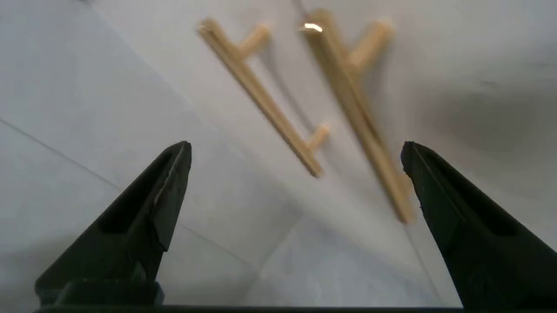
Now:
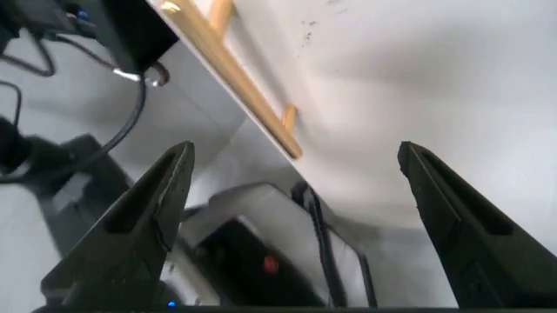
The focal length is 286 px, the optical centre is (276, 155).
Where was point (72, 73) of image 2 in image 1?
hidden
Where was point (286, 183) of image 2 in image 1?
out of view
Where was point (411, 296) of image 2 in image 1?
out of view
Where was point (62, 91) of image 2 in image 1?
hidden
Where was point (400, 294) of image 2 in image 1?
out of view
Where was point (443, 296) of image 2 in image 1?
out of view
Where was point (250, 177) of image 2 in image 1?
out of view
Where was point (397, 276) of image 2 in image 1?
out of view
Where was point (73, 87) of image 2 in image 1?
hidden
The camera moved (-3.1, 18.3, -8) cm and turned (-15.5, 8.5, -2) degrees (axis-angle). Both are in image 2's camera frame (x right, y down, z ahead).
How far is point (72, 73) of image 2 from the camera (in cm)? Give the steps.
Match in image 1: hidden, so can't triangulate
Depth by eye ~ 57.5 cm
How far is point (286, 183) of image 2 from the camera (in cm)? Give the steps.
Match in image 1: out of view, so can't triangulate
Depth by eye ~ 83.5 cm
